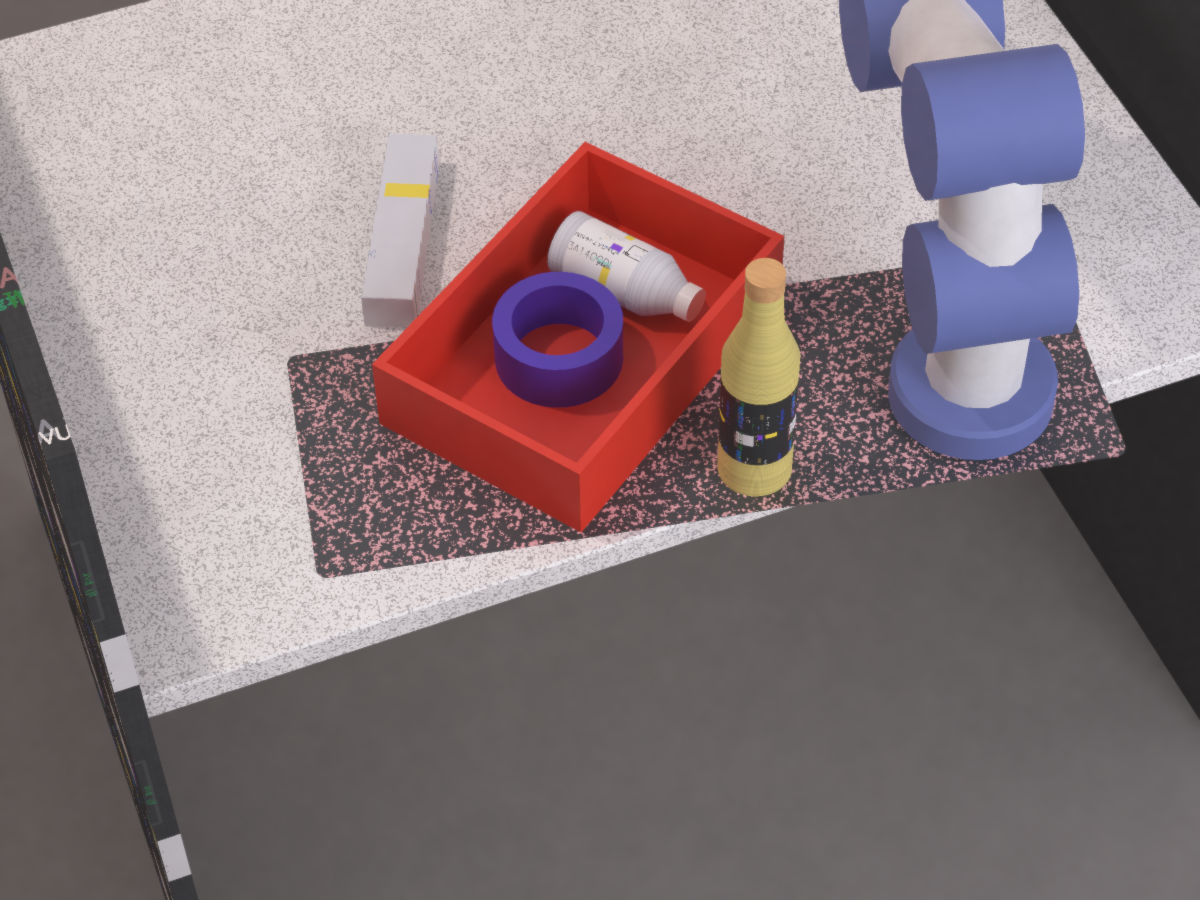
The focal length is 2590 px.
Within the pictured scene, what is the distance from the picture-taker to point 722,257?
219.7cm

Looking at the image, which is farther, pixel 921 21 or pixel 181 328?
pixel 181 328

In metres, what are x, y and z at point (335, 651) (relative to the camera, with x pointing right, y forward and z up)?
(-0.205, 2.005, -0.156)

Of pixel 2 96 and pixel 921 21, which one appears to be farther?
pixel 2 96

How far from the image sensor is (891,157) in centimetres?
230.3

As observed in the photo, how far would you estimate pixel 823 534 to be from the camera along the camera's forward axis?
2.915 meters

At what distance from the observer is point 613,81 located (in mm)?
2367

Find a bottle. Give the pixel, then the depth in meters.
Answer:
(759, 388), 1.963 meters

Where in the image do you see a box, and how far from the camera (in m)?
[401, 230], 2.204 m

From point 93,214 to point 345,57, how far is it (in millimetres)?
287

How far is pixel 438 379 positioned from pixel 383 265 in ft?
0.375

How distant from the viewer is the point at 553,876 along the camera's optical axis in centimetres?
264.9

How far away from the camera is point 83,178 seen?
2.298m

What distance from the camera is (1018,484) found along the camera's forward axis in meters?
2.956

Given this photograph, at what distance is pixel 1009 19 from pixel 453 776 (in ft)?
3.177

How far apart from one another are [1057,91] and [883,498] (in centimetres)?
109.7

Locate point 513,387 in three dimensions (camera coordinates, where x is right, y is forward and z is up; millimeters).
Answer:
(-71, 2126, 51)

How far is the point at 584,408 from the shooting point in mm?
2122
